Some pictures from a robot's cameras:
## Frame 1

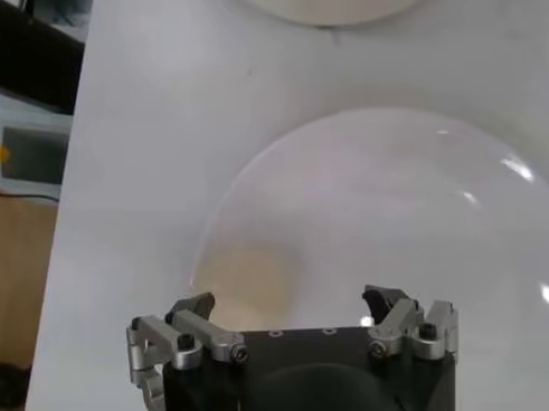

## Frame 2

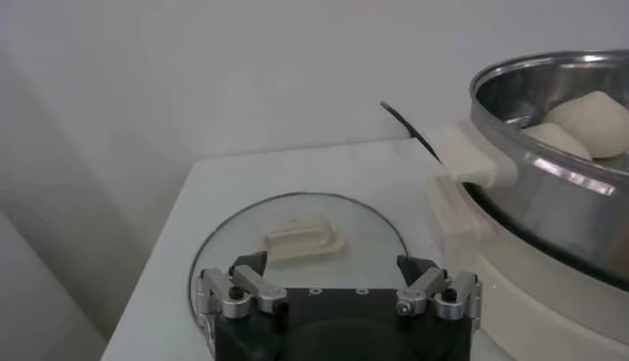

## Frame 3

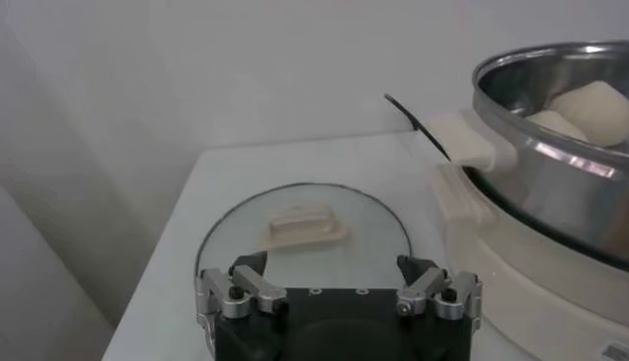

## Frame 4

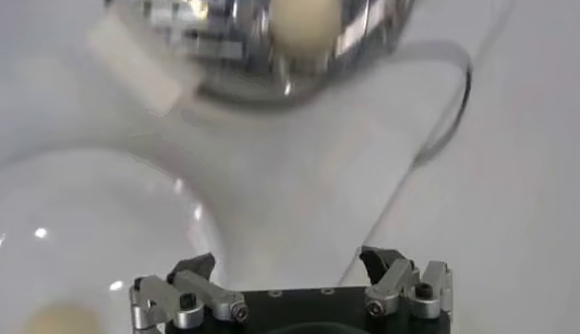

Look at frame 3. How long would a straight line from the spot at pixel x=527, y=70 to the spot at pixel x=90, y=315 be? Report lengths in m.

Taking depth into account, the spot at pixel x=527, y=70 and the spot at pixel x=90, y=315 are 0.862 m apart.

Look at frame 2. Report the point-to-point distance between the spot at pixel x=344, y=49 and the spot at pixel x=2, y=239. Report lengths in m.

The real-world distance between the spot at pixel x=344, y=49 and the spot at pixel x=2, y=239 is approximately 0.649 m.

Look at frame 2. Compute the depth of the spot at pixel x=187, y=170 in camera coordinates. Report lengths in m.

The spot at pixel x=187, y=170 has a depth from the camera of 0.664 m.

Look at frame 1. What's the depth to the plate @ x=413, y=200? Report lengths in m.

The plate @ x=413, y=200 lies at roughly 0.314 m from the camera.

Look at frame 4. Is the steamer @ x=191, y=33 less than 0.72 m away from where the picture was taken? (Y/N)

Y.

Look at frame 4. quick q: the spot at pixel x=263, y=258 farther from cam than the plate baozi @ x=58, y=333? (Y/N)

Y.

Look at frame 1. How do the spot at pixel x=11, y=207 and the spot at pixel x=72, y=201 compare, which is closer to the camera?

In the depth comparison of the spot at pixel x=11, y=207 and the spot at pixel x=72, y=201, the closer one is the spot at pixel x=72, y=201.

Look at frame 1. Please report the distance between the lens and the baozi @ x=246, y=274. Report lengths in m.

The distance between the lens and the baozi @ x=246, y=274 is 0.307 m.

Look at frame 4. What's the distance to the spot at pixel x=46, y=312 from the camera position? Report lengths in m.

Along the camera's viewing axis, the spot at pixel x=46, y=312 is 0.395 m out.

